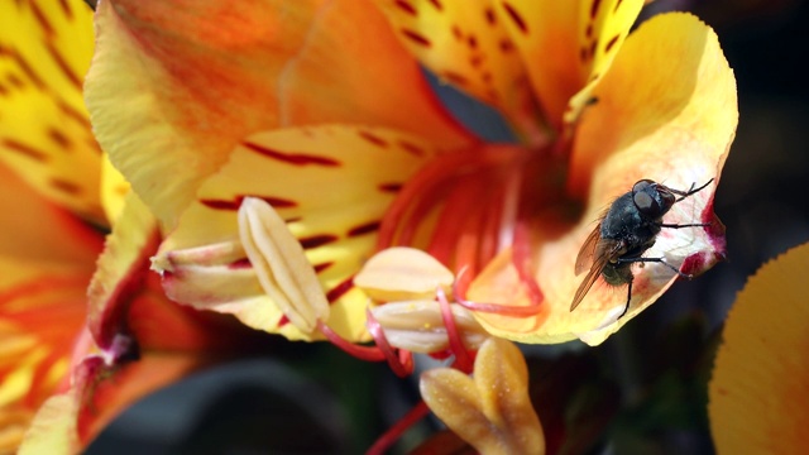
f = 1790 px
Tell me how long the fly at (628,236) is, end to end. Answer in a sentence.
In the real world, the longest dimension of the fly at (628,236) is about 0.4 inches.
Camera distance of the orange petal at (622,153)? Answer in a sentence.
The camera is separated from the orange petal at (622,153) by 4.4 inches.
